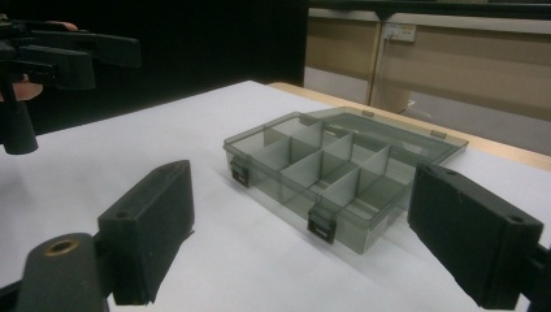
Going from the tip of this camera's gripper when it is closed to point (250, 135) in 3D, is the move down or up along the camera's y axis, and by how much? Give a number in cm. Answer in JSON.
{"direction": "up", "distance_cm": 3.2}

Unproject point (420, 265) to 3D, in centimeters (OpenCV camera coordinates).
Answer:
(11.9, 9.0, 23.0)

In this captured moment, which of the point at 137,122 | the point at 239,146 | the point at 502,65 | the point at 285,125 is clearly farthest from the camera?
the point at 502,65

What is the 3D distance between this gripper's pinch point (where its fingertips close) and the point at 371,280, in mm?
154

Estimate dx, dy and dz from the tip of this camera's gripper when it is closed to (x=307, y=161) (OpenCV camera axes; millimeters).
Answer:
(25, 0, 186)

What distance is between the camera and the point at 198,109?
535 millimetres

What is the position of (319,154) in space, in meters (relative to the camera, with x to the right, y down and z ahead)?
(0.048, -0.002, 0.308)

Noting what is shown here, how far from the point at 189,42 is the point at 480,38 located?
3.970 ft

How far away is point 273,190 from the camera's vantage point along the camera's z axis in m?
0.29

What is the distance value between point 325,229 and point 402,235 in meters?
0.08

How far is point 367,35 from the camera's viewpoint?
5.403 feet

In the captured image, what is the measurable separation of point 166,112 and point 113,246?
0.51m

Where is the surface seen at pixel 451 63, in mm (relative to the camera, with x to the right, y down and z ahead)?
(836, -440, 1327)

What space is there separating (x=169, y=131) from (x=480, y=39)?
1377 millimetres

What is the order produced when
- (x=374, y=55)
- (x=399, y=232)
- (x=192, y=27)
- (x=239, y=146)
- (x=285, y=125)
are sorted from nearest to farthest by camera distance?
(x=399, y=232)
(x=239, y=146)
(x=285, y=125)
(x=192, y=27)
(x=374, y=55)

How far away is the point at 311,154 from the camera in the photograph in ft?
1.08

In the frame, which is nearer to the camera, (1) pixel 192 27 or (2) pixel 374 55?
(1) pixel 192 27

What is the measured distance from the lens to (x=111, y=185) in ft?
1.09

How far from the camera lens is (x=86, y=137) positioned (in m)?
0.44

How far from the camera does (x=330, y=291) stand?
21.1 centimetres

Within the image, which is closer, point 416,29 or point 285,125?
point 285,125

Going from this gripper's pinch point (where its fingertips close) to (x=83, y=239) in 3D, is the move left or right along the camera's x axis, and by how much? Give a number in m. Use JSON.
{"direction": "left", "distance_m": 0.050}

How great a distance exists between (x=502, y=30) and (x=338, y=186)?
4.409ft

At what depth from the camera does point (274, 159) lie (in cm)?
33.6

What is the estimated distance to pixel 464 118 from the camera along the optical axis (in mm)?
1979

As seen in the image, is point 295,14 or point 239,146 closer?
point 239,146

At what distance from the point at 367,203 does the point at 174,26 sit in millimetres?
754
